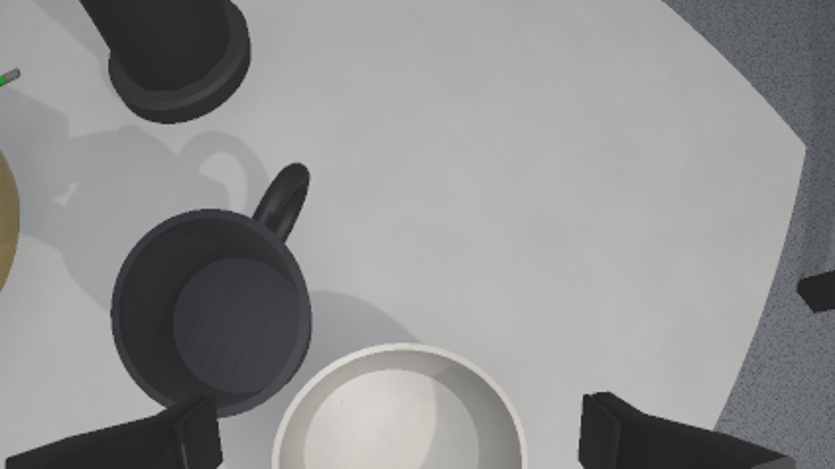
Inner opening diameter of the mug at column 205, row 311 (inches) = 2.9
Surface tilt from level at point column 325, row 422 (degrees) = 1
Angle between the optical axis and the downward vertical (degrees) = 18
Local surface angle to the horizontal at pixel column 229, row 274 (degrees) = 0
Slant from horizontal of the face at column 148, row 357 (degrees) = 89
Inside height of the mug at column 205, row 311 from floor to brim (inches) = 2.6
